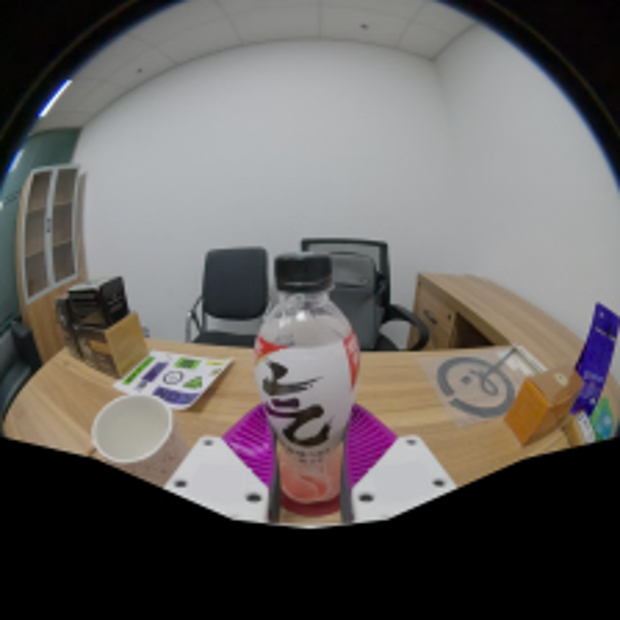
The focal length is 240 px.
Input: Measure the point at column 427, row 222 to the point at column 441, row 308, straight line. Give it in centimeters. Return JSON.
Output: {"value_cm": 77.0}
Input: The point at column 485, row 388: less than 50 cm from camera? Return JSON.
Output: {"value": true}
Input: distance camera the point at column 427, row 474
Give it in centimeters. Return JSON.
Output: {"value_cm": 6.6}
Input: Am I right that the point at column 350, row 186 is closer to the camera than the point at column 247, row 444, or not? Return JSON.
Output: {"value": false}
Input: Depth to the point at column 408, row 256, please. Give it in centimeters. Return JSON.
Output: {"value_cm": 143.9}
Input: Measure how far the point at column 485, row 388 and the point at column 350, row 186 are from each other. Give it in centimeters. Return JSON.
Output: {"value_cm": 133.0}
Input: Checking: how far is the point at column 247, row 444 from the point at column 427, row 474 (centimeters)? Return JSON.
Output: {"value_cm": 7.9}
